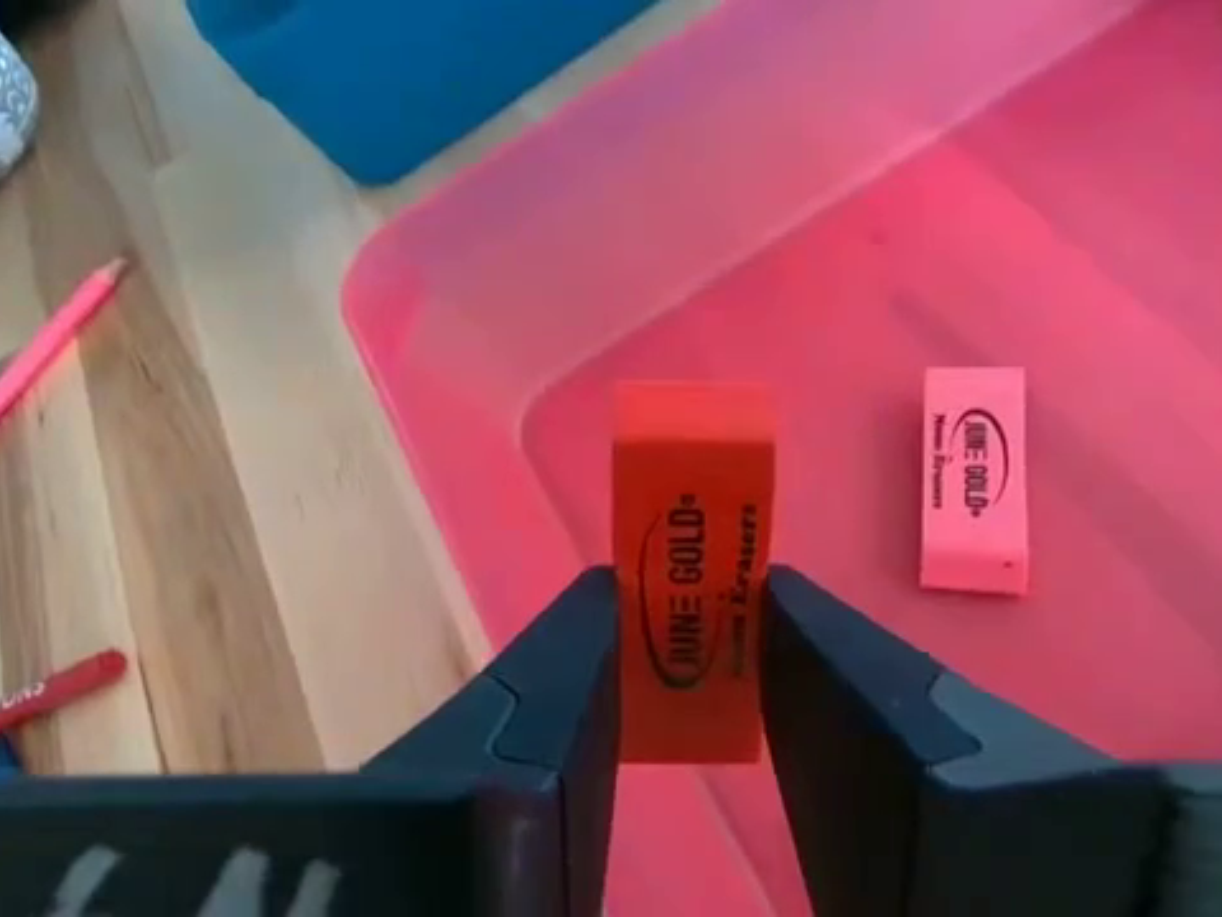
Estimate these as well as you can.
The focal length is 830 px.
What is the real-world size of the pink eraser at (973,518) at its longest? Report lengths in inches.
2.0
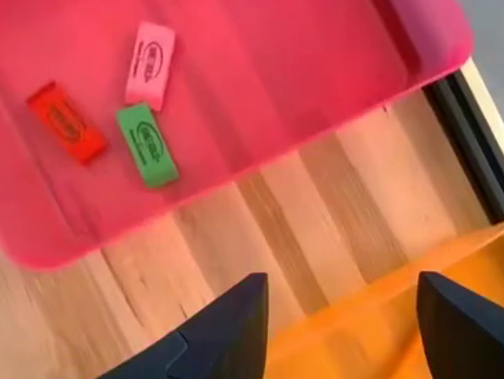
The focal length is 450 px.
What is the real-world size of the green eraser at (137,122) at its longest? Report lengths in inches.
1.9
